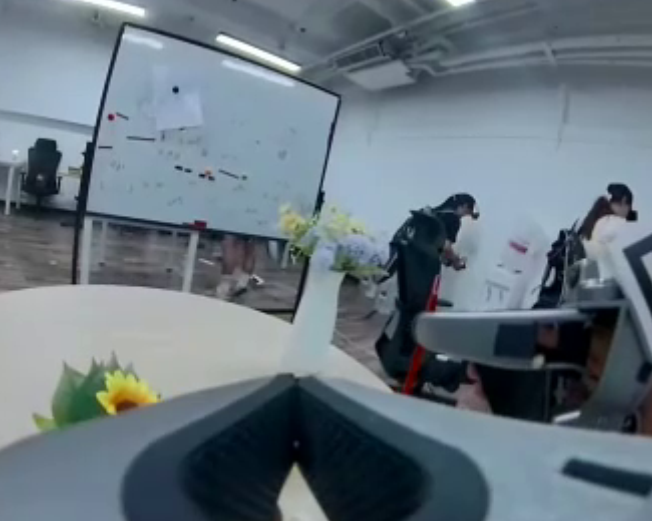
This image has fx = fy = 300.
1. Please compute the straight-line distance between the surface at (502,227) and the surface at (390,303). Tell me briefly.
5 ft
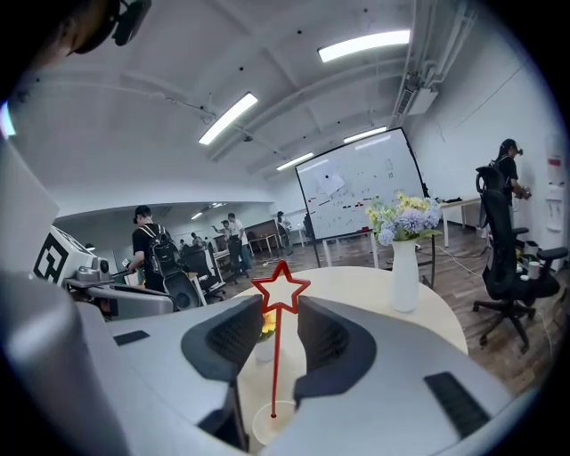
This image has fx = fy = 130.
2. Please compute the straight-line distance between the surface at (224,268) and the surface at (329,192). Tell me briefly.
10 ft
